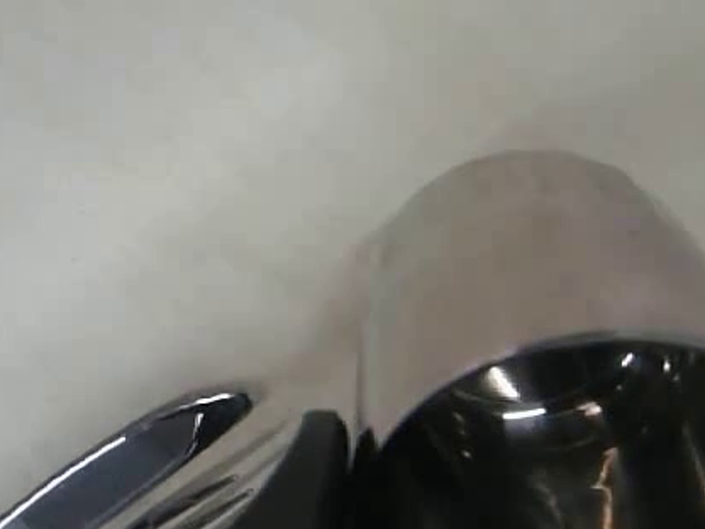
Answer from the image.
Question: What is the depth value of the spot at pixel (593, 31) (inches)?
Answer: 8.8

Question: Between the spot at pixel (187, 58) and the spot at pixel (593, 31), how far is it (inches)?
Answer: 4.2

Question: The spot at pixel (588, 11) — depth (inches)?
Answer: 8.8

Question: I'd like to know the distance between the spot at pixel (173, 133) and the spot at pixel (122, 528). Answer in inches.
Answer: 3.9

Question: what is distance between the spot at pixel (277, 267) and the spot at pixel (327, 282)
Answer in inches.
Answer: 0.5

